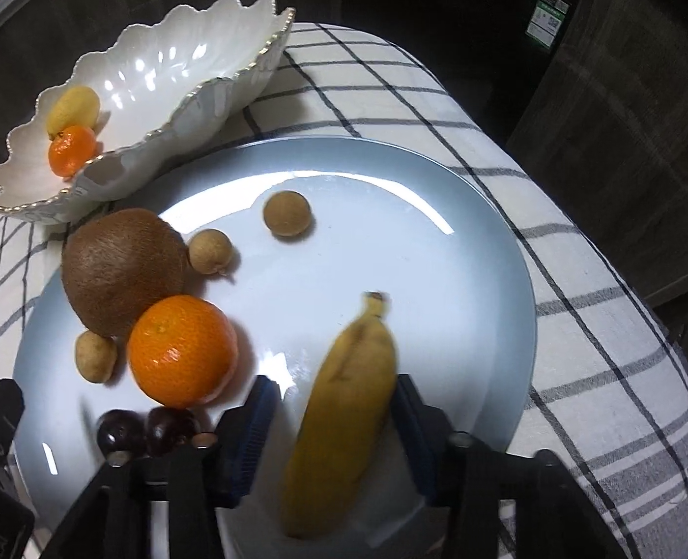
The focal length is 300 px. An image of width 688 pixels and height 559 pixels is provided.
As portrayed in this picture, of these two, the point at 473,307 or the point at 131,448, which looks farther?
the point at 473,307

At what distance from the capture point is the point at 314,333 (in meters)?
0.14

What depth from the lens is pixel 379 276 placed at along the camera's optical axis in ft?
0.48

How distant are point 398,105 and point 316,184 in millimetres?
116

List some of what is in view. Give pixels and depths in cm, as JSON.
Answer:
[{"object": "kiwi", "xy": [123, 270], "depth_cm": 9.8}, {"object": "blue plate", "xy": [425, 201], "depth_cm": 15.6}, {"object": "banana", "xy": [342, 407], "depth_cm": 9.7}]

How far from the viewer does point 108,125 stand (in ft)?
0.64

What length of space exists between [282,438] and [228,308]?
2.59 inches

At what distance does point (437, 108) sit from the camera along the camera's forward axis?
21.5 centimetres

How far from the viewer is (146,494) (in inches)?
2.11

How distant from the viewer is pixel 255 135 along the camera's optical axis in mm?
192

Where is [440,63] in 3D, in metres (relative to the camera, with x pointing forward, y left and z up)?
(0.453, -0.188, 0.417)

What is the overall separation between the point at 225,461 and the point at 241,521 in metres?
0.07

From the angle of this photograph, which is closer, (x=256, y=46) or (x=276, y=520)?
(x=276, y=520)

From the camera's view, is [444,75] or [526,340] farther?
[444,75]

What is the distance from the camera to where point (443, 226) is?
0.500ft

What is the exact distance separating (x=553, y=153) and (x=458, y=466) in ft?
1.51

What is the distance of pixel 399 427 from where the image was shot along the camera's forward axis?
0.319 ft

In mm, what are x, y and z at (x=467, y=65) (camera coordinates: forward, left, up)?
(399, -217, 376)
